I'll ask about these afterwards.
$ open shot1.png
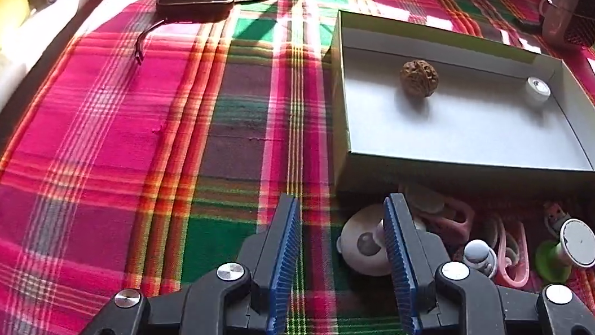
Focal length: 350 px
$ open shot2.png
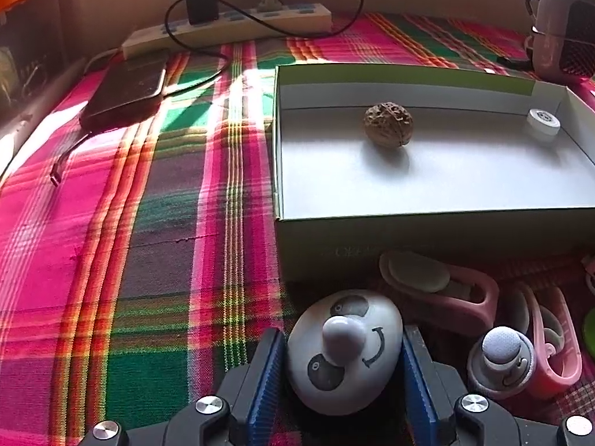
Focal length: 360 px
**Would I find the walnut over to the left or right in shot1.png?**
right

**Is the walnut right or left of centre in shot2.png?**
right

